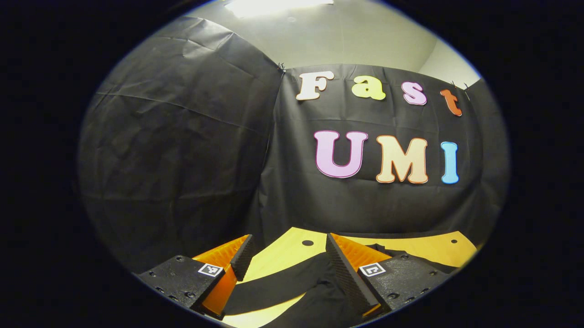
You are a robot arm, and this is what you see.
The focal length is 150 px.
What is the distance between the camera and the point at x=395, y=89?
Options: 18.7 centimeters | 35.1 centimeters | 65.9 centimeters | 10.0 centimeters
65.9 centimeters
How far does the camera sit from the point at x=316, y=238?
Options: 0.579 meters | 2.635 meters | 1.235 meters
0.579 meters
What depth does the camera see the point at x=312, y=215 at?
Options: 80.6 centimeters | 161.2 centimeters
80.6 centimeters
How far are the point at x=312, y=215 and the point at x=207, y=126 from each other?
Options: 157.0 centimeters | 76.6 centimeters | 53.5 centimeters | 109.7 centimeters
76.6 centimeters
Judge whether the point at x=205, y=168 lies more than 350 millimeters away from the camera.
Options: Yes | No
Yes
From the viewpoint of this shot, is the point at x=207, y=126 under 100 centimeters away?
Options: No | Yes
Yes
